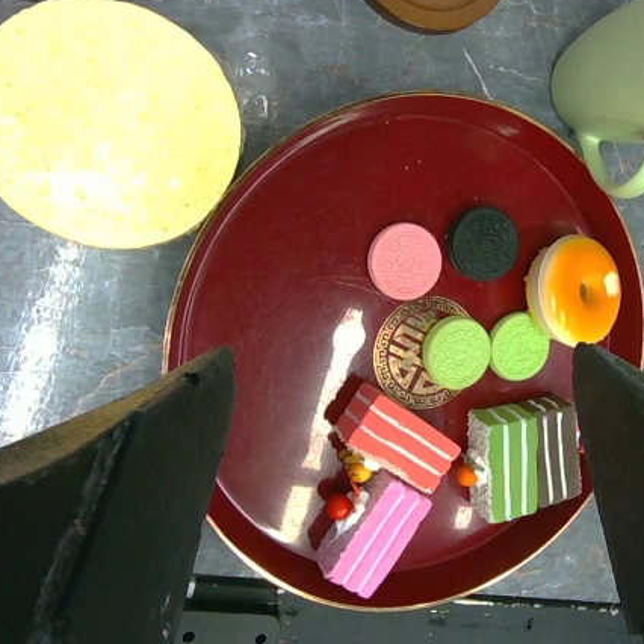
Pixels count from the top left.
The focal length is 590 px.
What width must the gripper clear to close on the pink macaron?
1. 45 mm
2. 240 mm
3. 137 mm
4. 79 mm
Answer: 1
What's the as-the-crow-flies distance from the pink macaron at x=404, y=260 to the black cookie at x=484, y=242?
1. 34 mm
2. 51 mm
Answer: 2
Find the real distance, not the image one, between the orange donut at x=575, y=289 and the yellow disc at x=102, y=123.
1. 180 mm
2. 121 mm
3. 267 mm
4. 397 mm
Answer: 3
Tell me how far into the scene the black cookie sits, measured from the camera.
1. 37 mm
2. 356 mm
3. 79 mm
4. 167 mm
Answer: 2
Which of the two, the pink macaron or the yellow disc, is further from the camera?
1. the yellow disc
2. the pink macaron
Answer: 2
